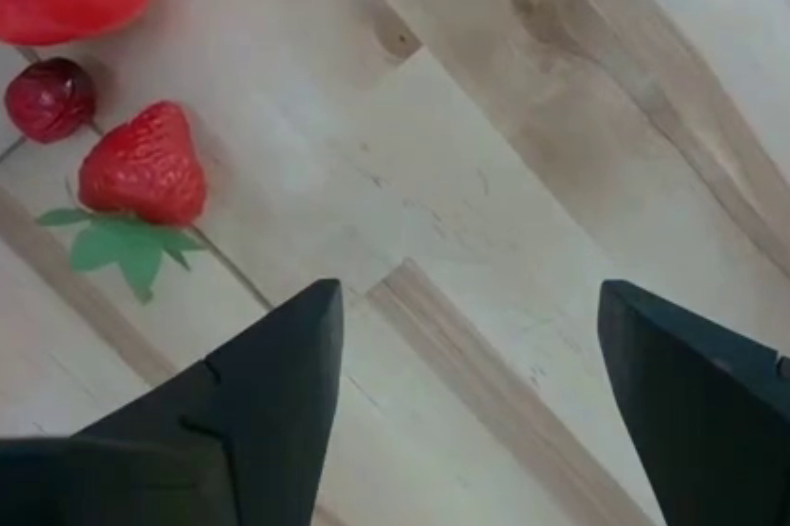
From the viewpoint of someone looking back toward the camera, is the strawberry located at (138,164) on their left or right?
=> Right.
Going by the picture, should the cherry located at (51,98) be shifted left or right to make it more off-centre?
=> Left.
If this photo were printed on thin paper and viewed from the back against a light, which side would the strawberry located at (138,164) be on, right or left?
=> Right.
